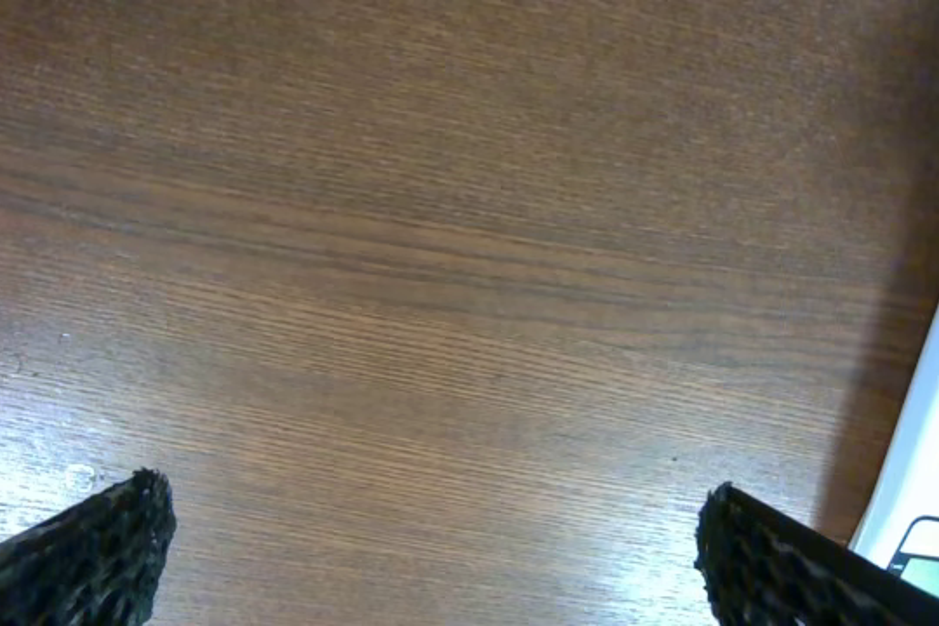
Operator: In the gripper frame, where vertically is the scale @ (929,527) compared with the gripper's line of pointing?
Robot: 9.4 cm down
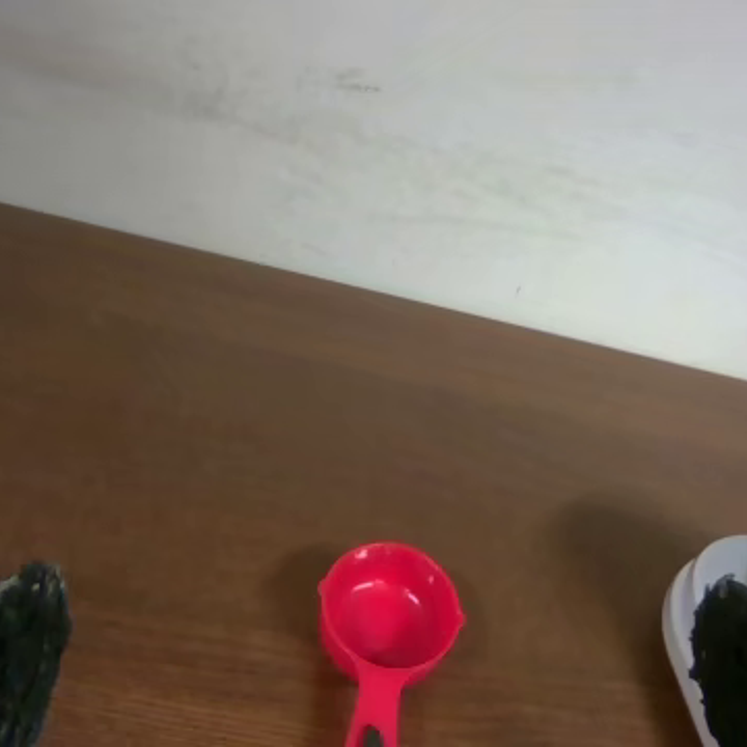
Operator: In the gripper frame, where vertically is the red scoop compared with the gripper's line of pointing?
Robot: 15.5 cm down
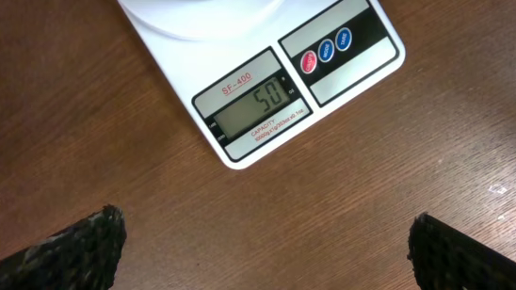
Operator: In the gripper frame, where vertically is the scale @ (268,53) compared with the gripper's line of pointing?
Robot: 2.1 cm up
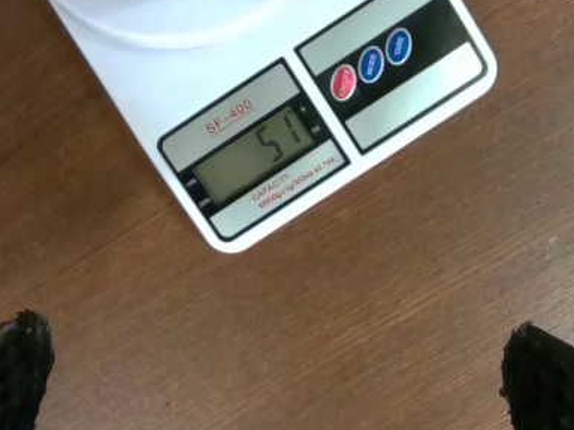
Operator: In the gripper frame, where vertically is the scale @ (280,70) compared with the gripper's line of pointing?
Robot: 2.1 cm up
